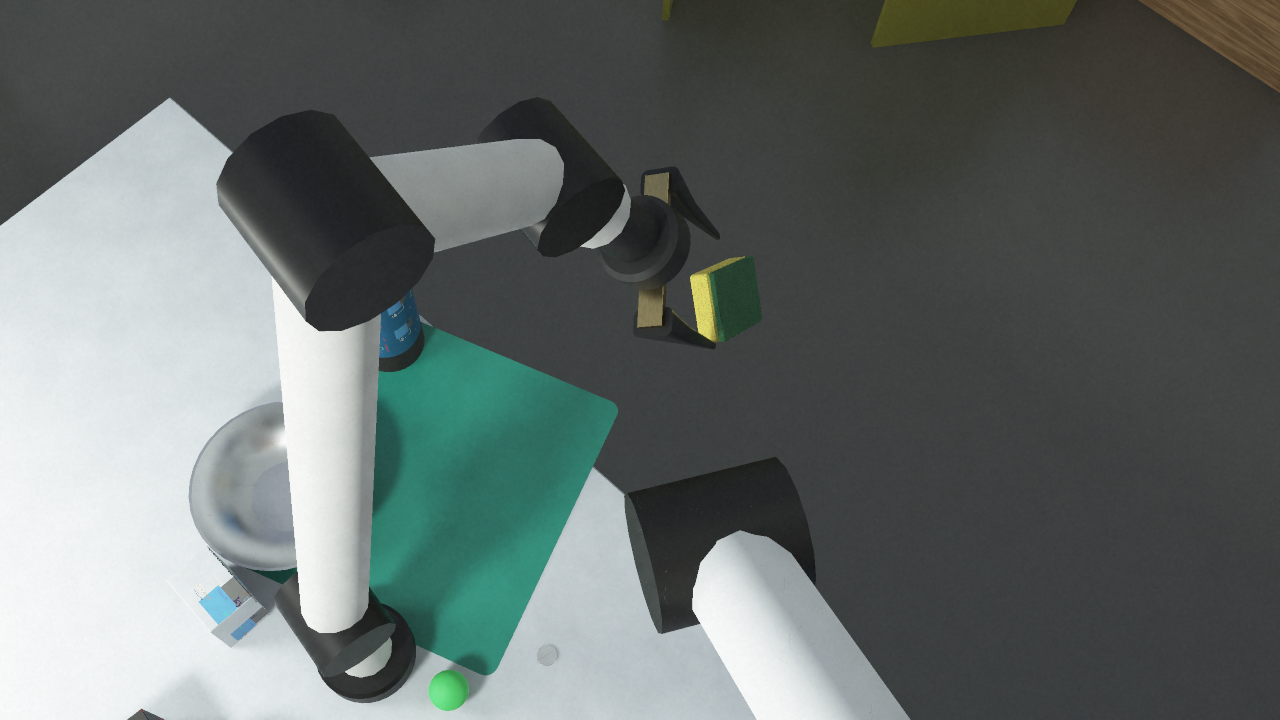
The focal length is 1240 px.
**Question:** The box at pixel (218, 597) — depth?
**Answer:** about 1.21 metres

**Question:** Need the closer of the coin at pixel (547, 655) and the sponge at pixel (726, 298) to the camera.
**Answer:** the sponge

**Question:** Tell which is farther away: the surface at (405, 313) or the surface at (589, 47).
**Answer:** the surface at (589, 47)

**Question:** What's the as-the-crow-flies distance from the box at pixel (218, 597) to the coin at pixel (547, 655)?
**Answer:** about 0.33 metres

